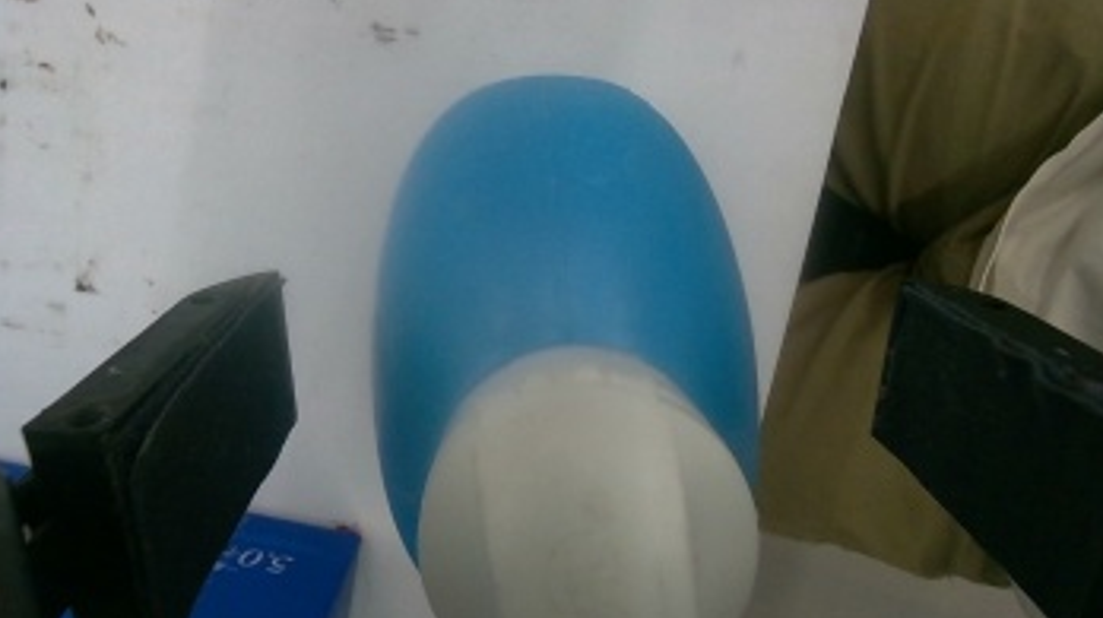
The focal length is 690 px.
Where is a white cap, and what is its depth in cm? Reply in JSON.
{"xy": [591, 511], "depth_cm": 5.9}
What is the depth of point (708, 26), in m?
0.240
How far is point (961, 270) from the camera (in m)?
0.378
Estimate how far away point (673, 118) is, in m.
0.244
